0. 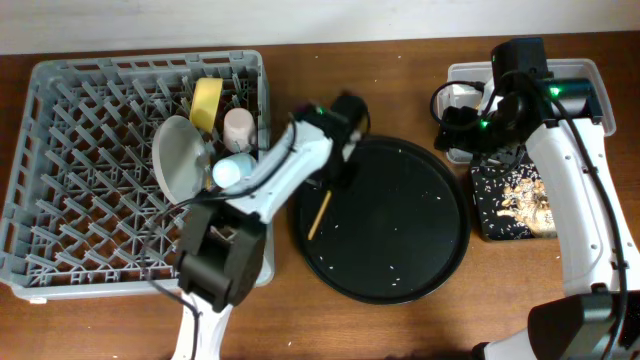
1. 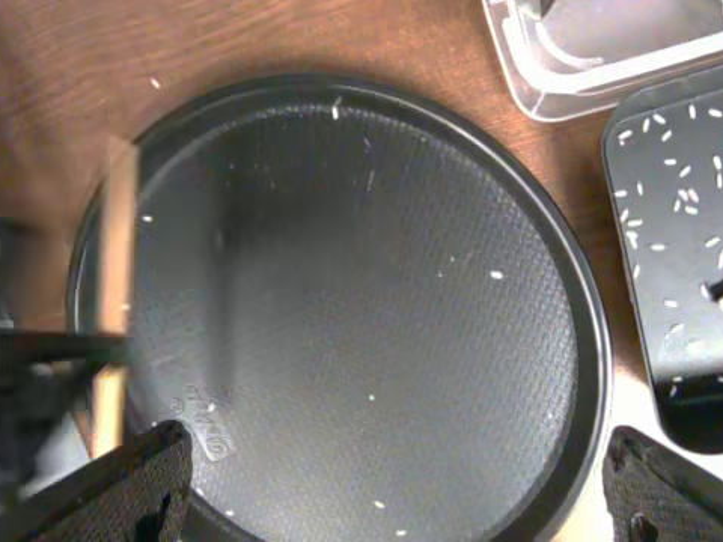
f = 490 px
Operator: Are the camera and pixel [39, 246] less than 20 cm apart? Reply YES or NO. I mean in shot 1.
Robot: NO
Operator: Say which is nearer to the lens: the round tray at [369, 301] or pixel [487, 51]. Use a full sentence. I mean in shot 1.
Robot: When the round tray at [369, 301] and pixel [487, 51] are compared by distance to the camera, the closer is pixel [487, 51].
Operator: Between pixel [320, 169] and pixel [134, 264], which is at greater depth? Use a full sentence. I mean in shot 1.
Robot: Checking pixel [320, 169] against pixel [134, 264], the farther from the camera turns out to be pixel [134, 264].
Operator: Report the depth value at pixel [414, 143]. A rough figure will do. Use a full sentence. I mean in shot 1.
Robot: The estimated depth of pixel [414, 143] from the camera is 28 cm.
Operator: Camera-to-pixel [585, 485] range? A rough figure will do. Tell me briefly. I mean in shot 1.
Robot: The z-distance from the camera to pixel [585, 485] is 28 cm.
